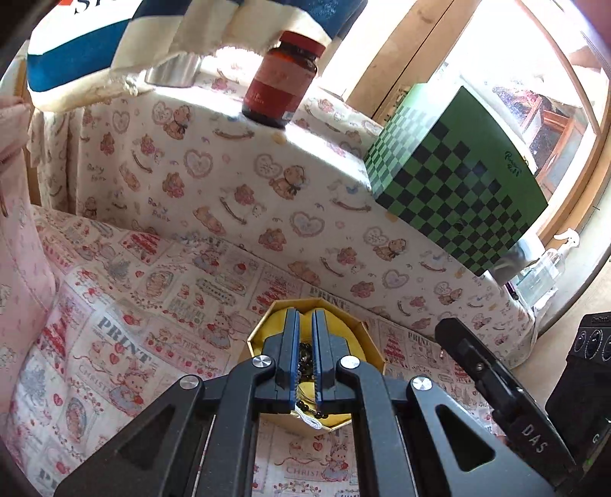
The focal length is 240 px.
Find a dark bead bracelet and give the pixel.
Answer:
[306,359]

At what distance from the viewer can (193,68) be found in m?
0.200

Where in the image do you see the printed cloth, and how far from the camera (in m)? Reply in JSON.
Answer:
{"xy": [115, 325], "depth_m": 0.138}

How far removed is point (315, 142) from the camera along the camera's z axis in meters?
0.233

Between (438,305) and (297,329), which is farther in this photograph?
(438,305)

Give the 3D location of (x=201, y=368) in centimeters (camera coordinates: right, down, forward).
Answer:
(-8.4, 9.2, 16.2)

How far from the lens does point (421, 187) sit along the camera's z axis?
177mm

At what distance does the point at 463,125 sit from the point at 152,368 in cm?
30.7

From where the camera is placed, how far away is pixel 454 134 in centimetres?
14.1

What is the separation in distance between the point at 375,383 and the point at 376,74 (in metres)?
0.372

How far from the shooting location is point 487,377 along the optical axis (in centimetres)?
8.5

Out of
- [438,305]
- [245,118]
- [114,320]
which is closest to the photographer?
[114,320]

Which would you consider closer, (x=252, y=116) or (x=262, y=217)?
(x=252, y=116)

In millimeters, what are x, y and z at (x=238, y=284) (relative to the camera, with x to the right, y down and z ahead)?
(-71, 31, 245)

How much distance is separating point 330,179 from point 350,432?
243 millimetres

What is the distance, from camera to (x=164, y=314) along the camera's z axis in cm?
17.7

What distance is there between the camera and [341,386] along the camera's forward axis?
72mm

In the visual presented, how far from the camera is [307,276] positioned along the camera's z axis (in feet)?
0.961

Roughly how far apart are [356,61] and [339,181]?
0.242 m
